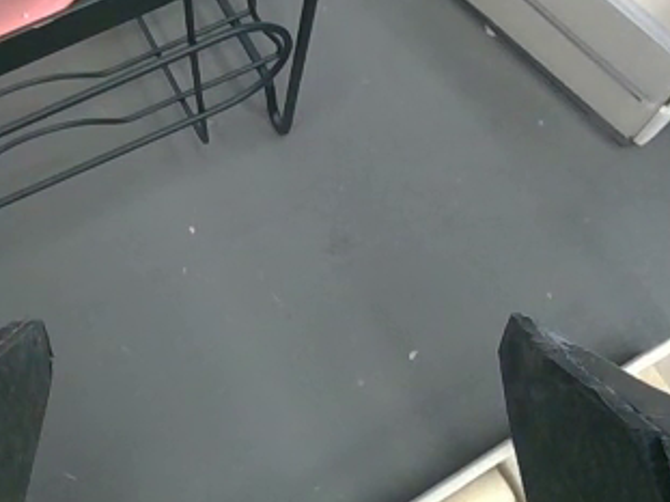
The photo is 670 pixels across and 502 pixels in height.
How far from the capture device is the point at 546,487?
0.130m

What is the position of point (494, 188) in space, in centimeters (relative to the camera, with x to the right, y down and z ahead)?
(6.9, -2.7, 37.4)

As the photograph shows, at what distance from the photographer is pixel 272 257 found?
0.356m

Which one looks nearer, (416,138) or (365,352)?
(365,352)

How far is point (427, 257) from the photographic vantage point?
361mm

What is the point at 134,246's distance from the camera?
0.354m

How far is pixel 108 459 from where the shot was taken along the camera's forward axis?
0.324 metres

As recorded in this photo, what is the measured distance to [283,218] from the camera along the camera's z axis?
0.363m

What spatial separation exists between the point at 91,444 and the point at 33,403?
19.7cm

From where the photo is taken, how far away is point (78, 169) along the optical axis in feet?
1.070

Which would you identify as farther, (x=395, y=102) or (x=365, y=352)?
(x=395, y=102)

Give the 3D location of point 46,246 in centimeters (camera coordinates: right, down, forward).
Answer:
(-12.4, -0.2, 35.1)

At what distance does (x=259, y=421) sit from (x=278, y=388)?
0.015 meters

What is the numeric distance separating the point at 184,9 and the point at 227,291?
13.5 cm

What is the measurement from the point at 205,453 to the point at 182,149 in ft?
0.435

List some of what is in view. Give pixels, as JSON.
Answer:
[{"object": "wire basket", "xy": [106, 9]}]

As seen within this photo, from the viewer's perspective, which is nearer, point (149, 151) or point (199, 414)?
point (199, 414)

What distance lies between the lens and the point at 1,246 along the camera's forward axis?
1.148 feet
